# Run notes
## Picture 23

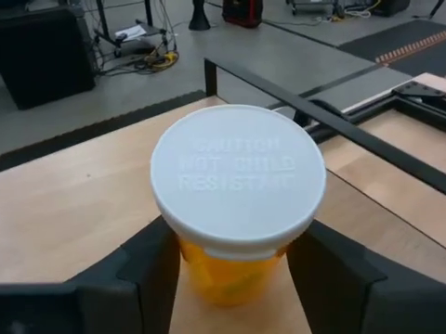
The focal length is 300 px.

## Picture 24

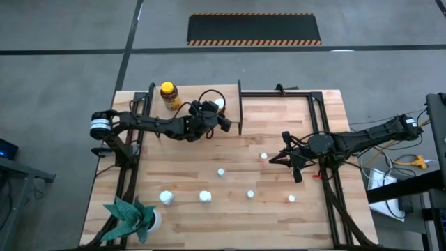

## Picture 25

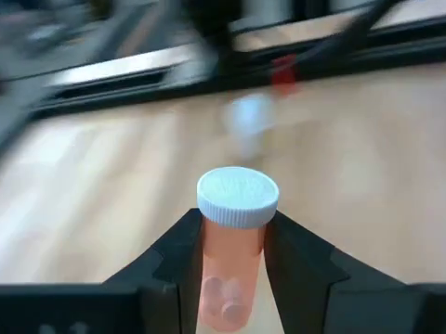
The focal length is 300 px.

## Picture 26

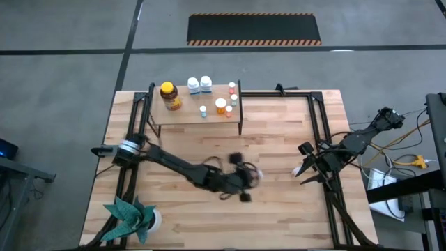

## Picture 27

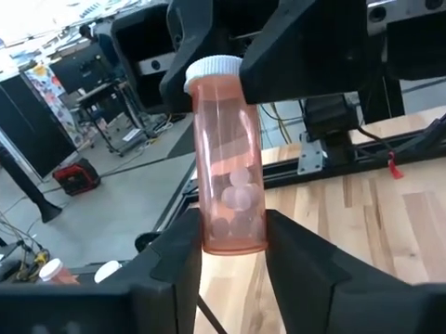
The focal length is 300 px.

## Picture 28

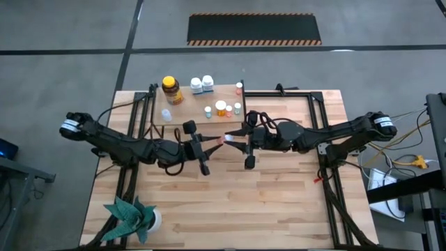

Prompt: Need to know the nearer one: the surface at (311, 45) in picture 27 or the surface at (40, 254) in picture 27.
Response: The surface at (311, 45) in picture 27.

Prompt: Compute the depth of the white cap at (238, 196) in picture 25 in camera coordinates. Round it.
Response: 0.1 m.

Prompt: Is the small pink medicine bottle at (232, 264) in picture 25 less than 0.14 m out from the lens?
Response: Yep.

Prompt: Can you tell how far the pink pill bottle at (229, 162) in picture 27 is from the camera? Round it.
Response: 0.1 m.

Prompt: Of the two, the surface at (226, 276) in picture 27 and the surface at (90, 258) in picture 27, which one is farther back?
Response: The surface at (90, 258) in picture 27.

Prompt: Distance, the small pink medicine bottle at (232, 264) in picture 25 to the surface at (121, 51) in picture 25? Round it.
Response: 3.2 m.

